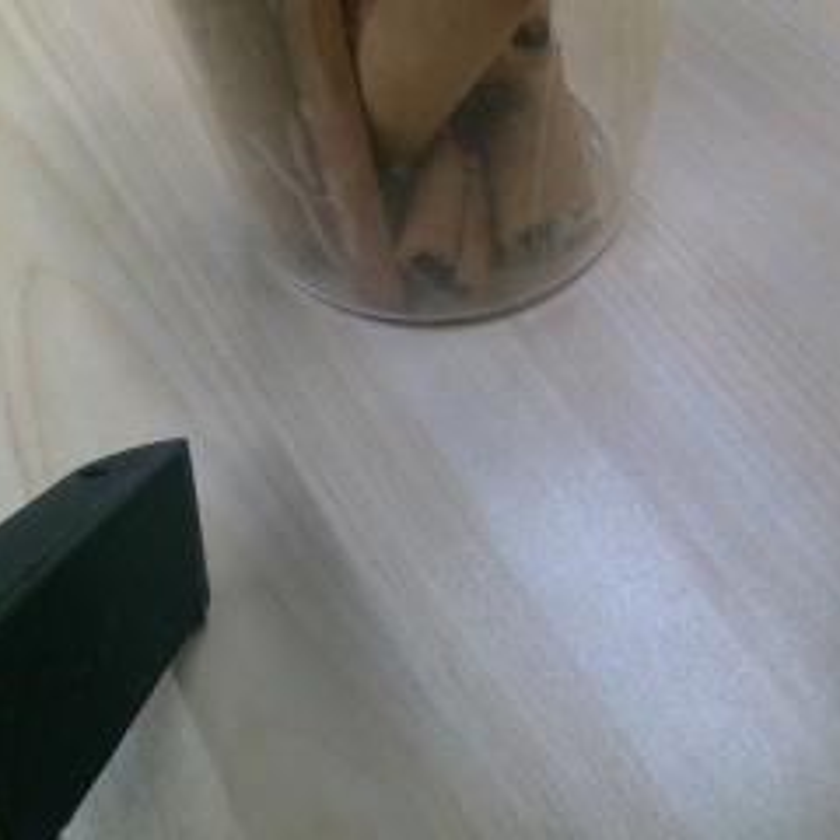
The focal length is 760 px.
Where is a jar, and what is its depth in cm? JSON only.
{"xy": [435, 120], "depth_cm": 9.0}
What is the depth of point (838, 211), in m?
0.126
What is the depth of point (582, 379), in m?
0.111
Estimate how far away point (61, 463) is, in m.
0.106
